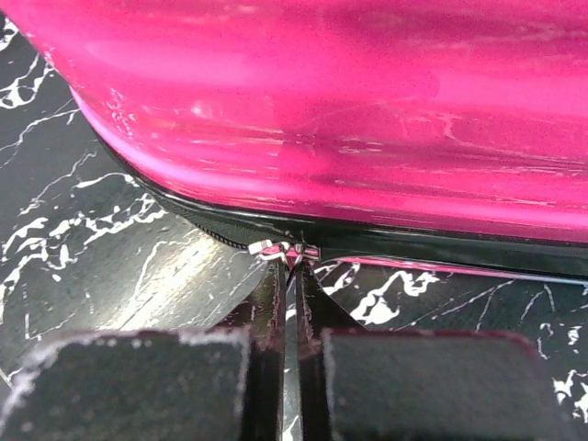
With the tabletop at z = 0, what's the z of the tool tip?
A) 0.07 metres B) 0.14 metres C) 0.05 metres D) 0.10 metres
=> D)
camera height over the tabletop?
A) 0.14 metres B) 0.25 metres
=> B)
